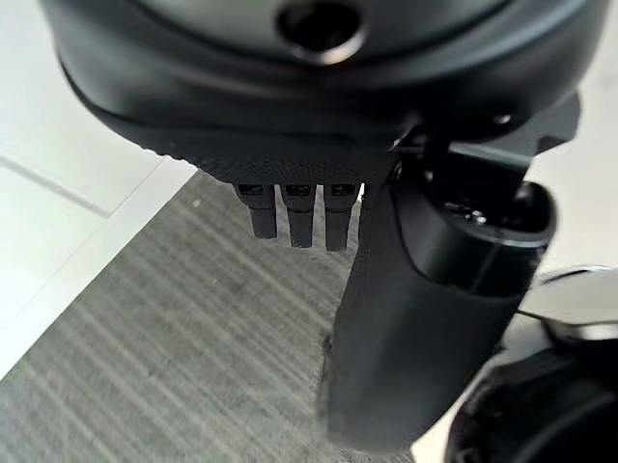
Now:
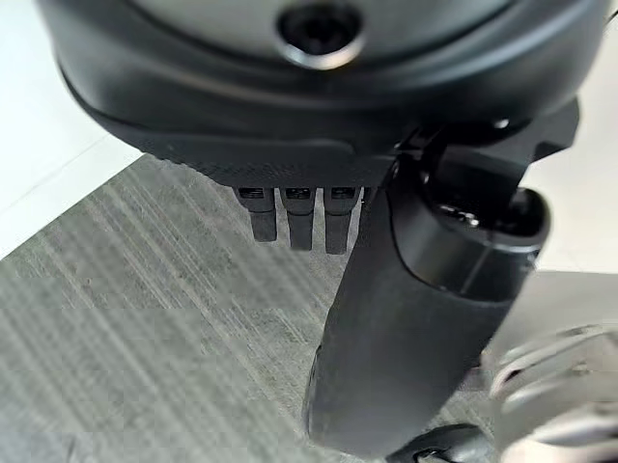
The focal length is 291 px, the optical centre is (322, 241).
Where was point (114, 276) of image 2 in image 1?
[95, 384]
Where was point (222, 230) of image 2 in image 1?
[186, 319]
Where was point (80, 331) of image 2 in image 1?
[73, 442]
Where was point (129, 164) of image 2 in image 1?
[95, 275]
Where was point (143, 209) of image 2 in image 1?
[112, 315]
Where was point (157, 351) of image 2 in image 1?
[143, 450]
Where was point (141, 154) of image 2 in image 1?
[103, 265]
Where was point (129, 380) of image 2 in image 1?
out of view
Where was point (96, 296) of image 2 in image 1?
[81, 407]
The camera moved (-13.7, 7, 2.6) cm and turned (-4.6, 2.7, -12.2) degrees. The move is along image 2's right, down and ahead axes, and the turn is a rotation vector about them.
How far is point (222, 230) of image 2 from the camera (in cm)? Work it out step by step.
Same point in image 1: (186, 319)
Lens distortion: small
With the camera's turn undone = (186, 319) rotated by (4.6, -2.7, 12.2) degrees = (160, 264)
Shift in x = 160 - 222 = -62 px
Pixels from centre = 160 - 322 = -162 px
Depth = (focal length × move right - pixels from centre × move ahead) / shift = (291 × (-13.7) - (-162) × 2.6) / (-62) = (-3986.7 - (-421.2)) / (-62) = -3565.5 / (-62) = 57.5 cm
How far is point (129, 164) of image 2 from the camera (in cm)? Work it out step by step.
Same point in image 1: (95, 275)
Lens distortion: small
With the camera's turn undone = (95, 275) rotated by (4.6, -2.7, 12.2) degrees = (72, 200)
Shift in x = 72 - 129 = -57 px
Pixels from centre = 72 - 322 = -250 px
Depth = (focal length × move right - pixels from centre × move ahead) / shift = (291 × (-13.7) - (-250) × 2.6) / (-57) = (-3986.7 - (-650)) / (-57) = -3336.7 / (-57) = 58.5 cm
